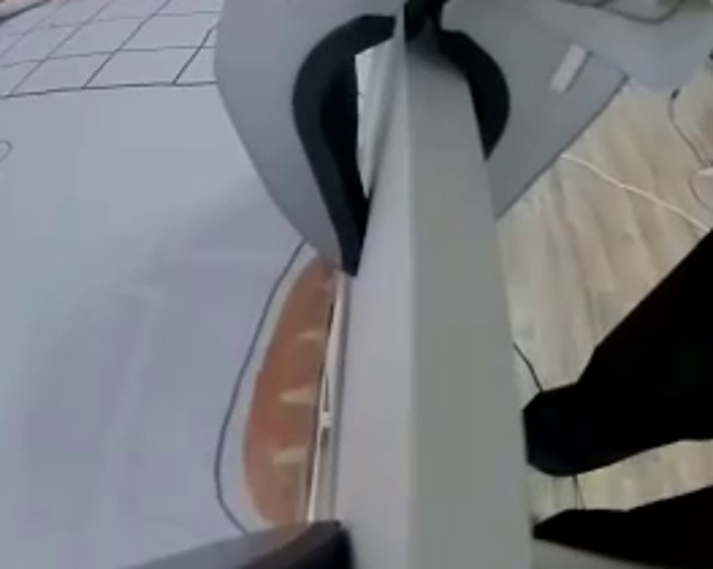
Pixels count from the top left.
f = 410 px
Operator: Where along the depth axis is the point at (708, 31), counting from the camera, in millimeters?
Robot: 65mm
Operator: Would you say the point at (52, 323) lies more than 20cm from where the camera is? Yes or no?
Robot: No
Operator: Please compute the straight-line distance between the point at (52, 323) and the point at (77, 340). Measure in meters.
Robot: 0.016m
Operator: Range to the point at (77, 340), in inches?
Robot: 5.6in
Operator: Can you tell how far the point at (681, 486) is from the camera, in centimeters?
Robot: 79.1cm
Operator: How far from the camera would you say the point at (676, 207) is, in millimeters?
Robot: 1353mm
